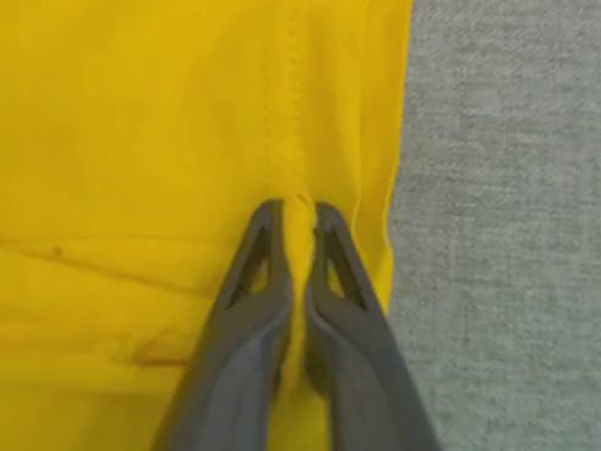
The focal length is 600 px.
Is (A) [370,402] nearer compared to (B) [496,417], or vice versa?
(A) [370,402]

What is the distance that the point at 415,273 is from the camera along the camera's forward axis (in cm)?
10.4

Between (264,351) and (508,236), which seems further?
(508,236)

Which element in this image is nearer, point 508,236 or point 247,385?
point 247,385

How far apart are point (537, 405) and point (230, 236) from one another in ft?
0.19

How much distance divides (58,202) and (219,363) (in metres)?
0.05

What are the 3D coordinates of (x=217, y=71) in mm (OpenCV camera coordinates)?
(-15, -28, 105)

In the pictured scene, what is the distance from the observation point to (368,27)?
0.11 meters

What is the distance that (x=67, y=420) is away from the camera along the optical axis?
4.12 inches

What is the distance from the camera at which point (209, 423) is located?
67 mm

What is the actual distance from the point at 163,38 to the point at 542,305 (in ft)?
0.27

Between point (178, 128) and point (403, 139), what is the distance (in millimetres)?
40

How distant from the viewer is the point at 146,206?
0.10 metres

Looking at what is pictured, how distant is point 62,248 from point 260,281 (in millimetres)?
38

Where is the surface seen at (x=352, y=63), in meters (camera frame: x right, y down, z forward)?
(0.009, -0.029, 0.104)

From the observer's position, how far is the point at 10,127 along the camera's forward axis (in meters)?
0.10

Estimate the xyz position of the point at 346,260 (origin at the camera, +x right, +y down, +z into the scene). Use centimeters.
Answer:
(0.7, 0.5, 9.0)

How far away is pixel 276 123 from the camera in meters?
0.10

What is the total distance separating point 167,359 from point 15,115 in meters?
0.05

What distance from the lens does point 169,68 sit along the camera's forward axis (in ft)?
0.35

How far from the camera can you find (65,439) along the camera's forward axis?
105 millimetres
